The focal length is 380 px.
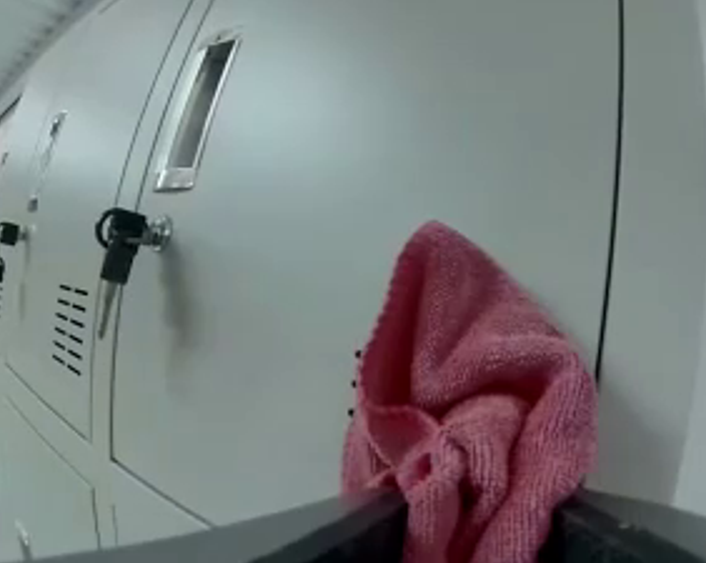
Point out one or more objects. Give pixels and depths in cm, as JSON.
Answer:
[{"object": "cloth", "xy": [474, 401], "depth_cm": 9.5}]

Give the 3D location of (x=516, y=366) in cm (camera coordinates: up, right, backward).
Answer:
(-2.3, 4.3, -9.2)

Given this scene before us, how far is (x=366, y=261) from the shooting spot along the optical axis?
0.476 feet

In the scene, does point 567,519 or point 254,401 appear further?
point 254,401

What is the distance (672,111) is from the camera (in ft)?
0.30

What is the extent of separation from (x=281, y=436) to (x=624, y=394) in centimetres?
13.3

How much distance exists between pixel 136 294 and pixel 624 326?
0.25 metres

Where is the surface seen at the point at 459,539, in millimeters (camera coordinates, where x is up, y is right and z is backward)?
(-62, 22, -77)

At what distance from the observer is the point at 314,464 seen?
14.6 centimetres

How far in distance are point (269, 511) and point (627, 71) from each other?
0.754 feet

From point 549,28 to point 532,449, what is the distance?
0.500 ft

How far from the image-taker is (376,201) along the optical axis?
0.483 feet

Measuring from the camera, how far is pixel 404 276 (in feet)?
0.39

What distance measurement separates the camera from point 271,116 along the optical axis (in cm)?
18.8

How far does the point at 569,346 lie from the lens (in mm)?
87

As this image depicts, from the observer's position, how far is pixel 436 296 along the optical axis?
11.2cm

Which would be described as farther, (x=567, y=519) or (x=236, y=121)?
(x=236, y=121)

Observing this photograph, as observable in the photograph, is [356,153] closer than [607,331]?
No
